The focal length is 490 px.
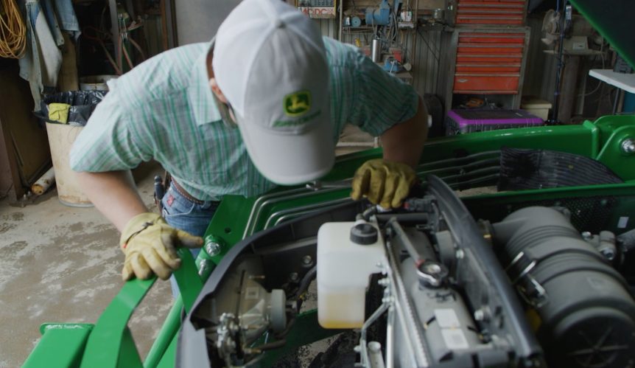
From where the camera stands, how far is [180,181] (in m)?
1.51

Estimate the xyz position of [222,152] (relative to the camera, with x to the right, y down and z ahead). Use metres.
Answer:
(-0.24, -0.08, 1.28)

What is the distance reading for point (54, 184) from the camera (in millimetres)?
3730

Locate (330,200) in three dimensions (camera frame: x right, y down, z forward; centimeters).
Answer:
(4, 5, 141)

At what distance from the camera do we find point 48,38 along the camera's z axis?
3.32 m

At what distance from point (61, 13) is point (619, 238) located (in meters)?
3.64

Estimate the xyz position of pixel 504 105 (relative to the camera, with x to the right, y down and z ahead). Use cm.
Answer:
(162, -68, 427)

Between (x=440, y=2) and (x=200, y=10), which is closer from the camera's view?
(x=200, y=10)

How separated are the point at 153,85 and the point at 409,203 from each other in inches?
26.1

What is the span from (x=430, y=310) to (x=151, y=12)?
170 inches

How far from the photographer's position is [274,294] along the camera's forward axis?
42.3 inches

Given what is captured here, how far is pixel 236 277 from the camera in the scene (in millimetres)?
1081

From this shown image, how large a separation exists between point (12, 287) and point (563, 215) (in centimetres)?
262

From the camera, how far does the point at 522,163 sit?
1.54 meters

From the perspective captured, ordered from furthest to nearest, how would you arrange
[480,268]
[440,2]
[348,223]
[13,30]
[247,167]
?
[440,2], [13,30], [247,167], [348,223], [480,268]

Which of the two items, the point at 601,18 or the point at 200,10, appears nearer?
the point at 601,18

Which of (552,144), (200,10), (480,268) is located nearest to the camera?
(480,268)

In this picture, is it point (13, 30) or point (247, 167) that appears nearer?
point (247, 167)

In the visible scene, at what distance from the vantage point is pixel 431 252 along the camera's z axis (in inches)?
38.5

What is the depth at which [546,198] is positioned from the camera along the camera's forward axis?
1.30 meters

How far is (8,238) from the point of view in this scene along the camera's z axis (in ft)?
9.96

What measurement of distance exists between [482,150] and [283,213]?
69cm

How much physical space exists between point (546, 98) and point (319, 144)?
453 cm
